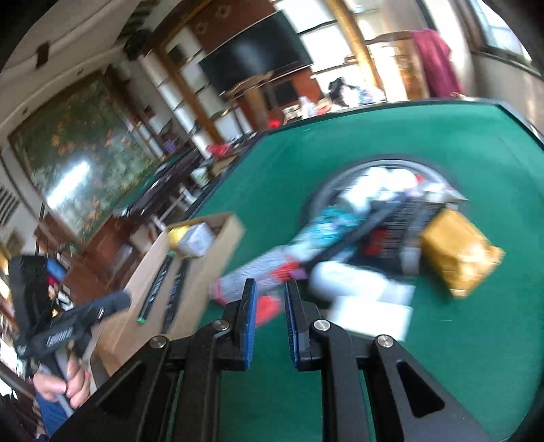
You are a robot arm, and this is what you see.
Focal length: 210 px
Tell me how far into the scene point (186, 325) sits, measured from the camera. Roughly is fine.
Roughly 23cm.
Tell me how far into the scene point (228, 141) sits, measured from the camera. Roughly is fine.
Roughly 276cm.
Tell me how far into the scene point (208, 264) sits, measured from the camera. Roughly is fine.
Roughly 27cm.
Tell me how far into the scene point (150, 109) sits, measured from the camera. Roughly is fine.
Roughly 274cm.
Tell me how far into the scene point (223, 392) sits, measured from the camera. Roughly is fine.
Roughly 16cm.
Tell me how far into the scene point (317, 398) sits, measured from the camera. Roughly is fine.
Roughly 12cm.
